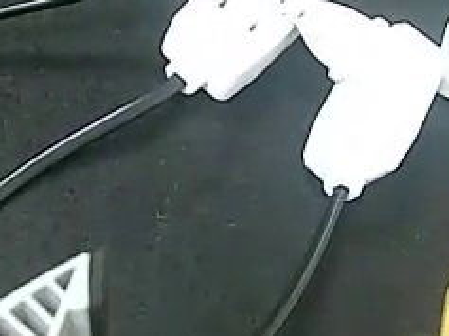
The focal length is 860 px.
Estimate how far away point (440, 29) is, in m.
0.297
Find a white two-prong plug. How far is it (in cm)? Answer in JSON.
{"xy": [383, 67], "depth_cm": 25.0}
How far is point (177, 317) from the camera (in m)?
0.229
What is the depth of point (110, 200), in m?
0.241
